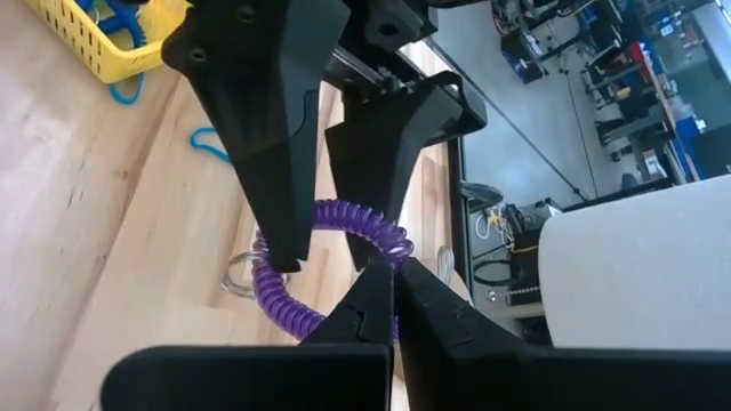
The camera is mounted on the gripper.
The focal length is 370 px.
the spot at (350, 280) camera distance	374 mm
the spot at (691, 112) camera distance	3838 mm
the spot at (424, 118) camera distance	151 mm
the spot at (311, 304) camera distance	333 mm
the spot at (409, 83) camera distance	167 mm
the spot at (223, 50) camera distance	114 mm
depth at the spot at (460, 180)	556 mm
Euclidean distance the spot at (409, 83) to the spot at (460, 180)	409 mm
